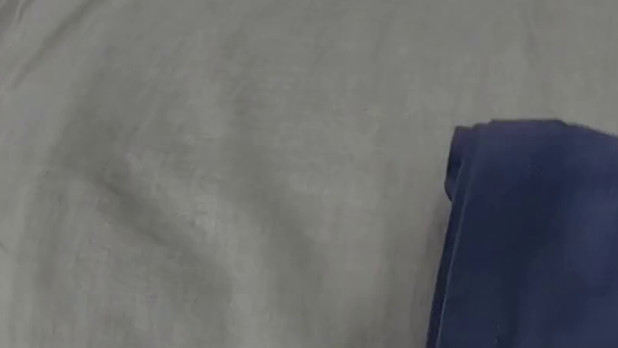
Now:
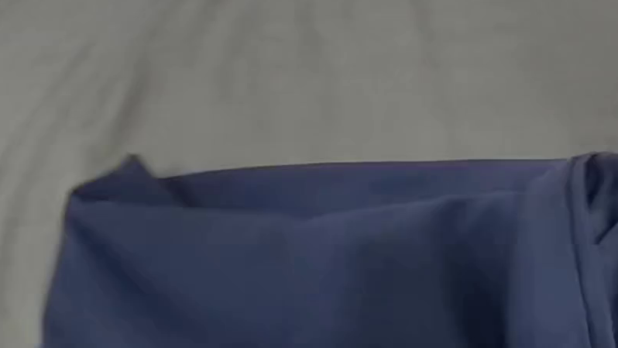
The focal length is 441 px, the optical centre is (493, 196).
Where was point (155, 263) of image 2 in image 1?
out of view
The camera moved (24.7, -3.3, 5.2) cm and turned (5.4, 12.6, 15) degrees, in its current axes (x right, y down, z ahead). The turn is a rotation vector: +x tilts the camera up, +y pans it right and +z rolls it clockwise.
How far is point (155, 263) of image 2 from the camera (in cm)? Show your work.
Match in image 1: out of view, so can't triangulate
Depth by eye: about 12.4 cm
